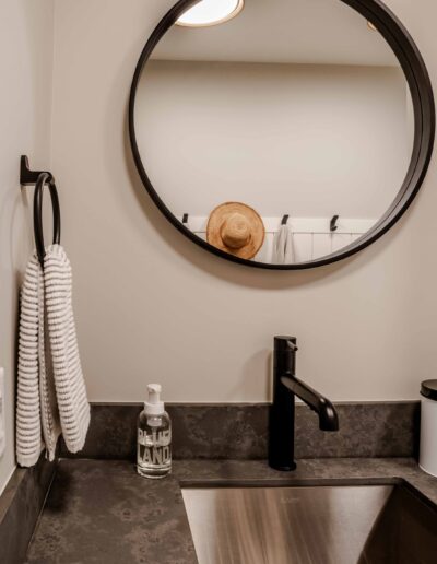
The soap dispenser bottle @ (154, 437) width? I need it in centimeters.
7
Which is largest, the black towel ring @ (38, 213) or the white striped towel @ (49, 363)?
white striped towel
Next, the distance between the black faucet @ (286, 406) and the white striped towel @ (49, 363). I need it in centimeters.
50
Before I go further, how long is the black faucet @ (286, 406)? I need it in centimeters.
28
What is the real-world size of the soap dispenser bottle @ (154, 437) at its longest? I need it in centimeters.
19
